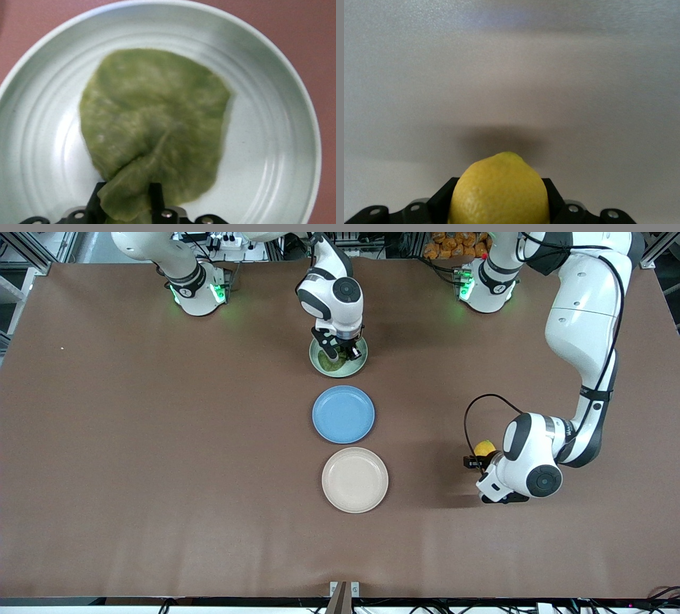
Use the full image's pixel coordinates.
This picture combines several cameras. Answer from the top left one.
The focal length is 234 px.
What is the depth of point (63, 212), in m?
0.157
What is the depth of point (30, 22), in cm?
14.3
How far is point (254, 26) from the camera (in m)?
0.154
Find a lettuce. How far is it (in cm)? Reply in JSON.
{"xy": [155, 120], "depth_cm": 14.2}
